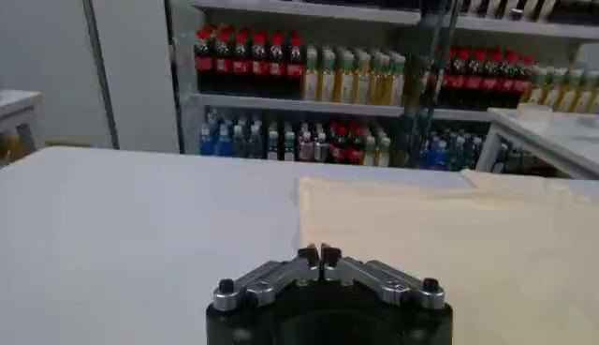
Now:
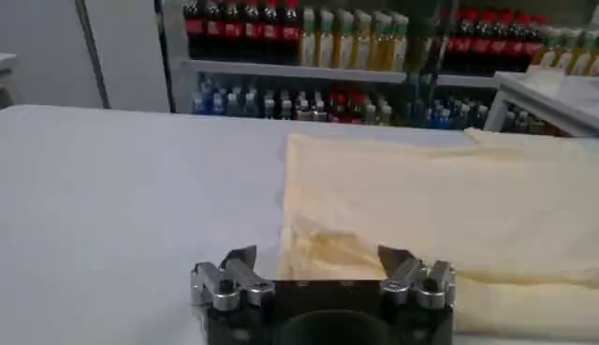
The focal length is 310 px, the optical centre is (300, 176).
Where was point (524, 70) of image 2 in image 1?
[515, 106]
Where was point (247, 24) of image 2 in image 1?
[254, 62]
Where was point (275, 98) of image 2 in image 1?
[279, 130]
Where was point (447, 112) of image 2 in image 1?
[444, 143]
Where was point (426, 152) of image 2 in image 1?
[426, 194]
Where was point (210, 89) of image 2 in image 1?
[216, 120]
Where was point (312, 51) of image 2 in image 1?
[314, 86]
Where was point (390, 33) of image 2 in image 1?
[388, 70]
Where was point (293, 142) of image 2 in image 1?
[305, 187]
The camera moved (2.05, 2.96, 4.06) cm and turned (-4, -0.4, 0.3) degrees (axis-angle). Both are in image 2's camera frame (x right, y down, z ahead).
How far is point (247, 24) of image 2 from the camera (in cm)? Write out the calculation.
Match in image 1: (254, 62)
Lens distortion: small
Corrected for the turn = (254, 62) rotated by (4, 0.4, -0.3) degrees = (254, 37)
Disparity in y = 37 - 24 = 13 px
Pixels from centre = 37 - 176 = -139 px
Depth = (focal length * move down - pixels from centre * move ahead) / disparity = (310 * 2.96 - (-139) * 4.06) / 13 = (917.6 - (-564.34)) / 13 = 1481.94 / 13 = 114.0 cm
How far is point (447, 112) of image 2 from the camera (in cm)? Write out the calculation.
Match in image 1: (444, 143)
Lens distortion: small
Corrected for the turn = (444, 143) rotated by (4, 0.4, -0.3) degrees = (448, 120)
Disparity in y = 120 - 112 = 8 px, too small to triangulate
Estimated depth: about 133.4 cm
